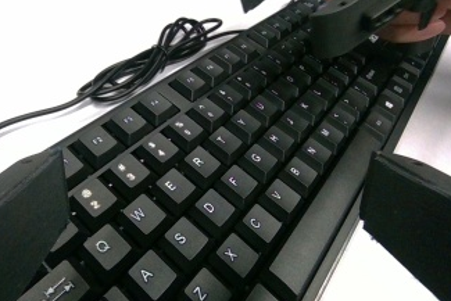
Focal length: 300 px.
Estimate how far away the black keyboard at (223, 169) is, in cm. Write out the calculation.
Physical size: about 13.1 cm
Edges: (108, 112), (349, 232)
Apparent size = sqrt((349 - 108)^2 + (232 - 112)^2) = 269 px
Depth = focal length * physical size / apparent size = 300 * 13.1 / 269 = 14.6 cm
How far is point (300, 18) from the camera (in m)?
0.251
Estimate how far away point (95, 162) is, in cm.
13.6
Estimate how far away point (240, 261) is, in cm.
11.9
